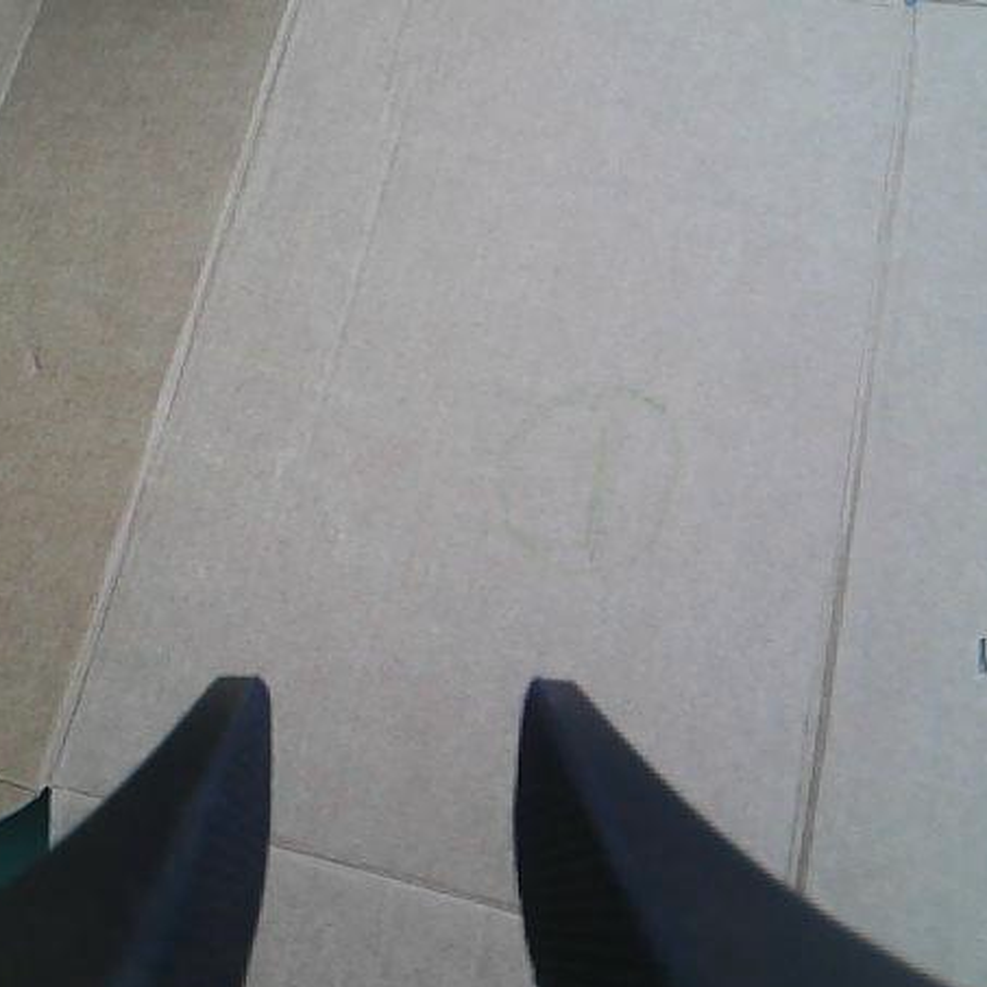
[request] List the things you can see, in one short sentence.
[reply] I can see creased cardboard with a faint circular mark on it, my two dark gripper fingers, and a bit of something dark green at the left edge.
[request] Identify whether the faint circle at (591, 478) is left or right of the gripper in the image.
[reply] right
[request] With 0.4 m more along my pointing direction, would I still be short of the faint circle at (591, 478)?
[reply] no
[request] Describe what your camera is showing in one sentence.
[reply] My two dark gripper fingers are over a plain, creased cardboard surface that has a faint circle with a line inside it drawn on it.
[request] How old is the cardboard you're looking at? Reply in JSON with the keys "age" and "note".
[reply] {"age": null, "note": "The photo can't show how old the cardboard is."}
